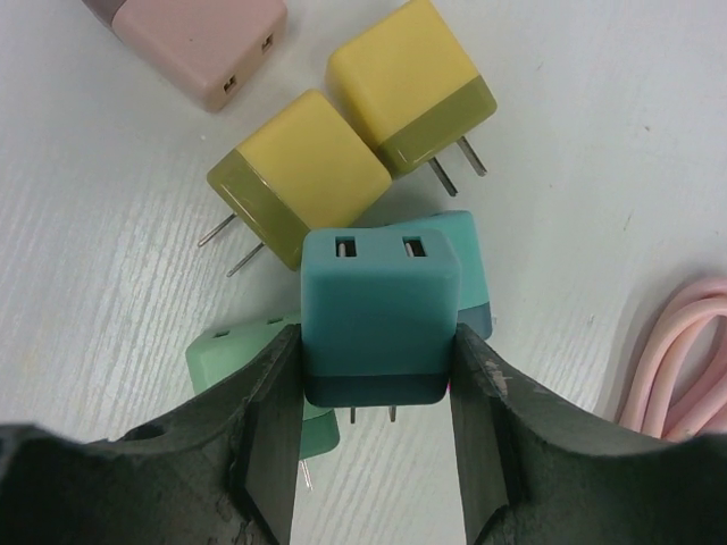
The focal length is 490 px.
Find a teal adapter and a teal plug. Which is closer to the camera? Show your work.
Teal adapter: at (379, 273), depth ≈ 11.7 cm
Teal plug: at (453, 221), depth ≈ 16.2 cm
Depths: 11.7 < 16.2
Closer: teal adapter
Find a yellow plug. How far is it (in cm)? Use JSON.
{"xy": [302, 176], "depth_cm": 15.2}
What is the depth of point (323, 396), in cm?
12.9
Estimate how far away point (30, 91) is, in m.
0.15
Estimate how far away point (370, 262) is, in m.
0.12
